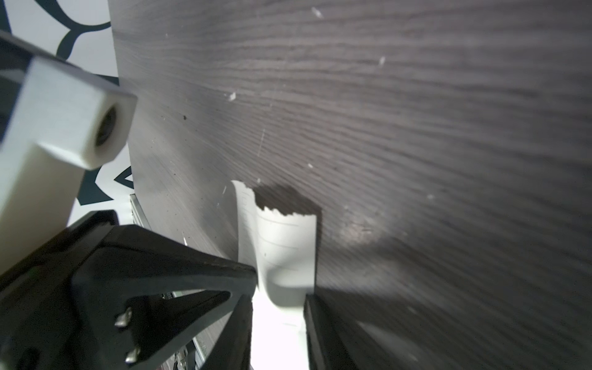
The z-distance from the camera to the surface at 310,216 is 8.6 centimeters.
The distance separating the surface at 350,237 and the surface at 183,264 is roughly 8.5 centimeters.
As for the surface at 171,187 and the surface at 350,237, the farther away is the surface at 171,187.
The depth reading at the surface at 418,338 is 6.3 centimeters.
